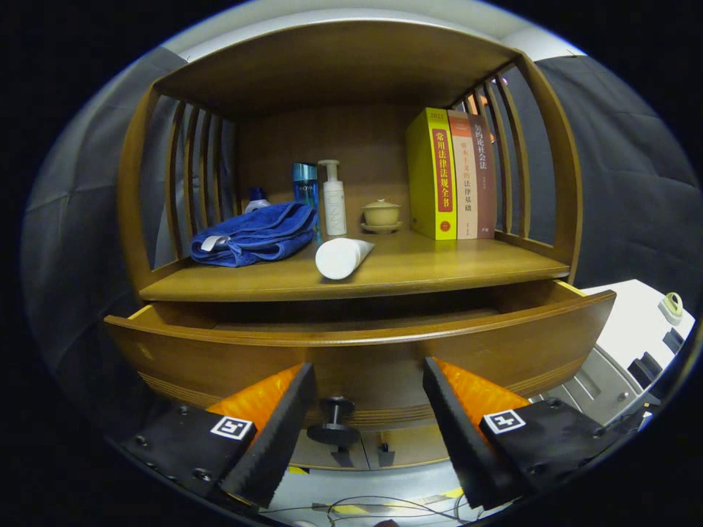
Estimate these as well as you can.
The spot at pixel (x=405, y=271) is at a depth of 22 cm.
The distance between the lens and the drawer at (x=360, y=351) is 13 cm.
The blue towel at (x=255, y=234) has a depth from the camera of 29 cm.
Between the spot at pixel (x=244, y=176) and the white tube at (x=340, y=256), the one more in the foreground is the white tube at (x=340, y=256).
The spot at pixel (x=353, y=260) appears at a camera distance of 20 cm.
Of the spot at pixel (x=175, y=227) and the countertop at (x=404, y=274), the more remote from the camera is the spot at pixel (x=175, y=227).
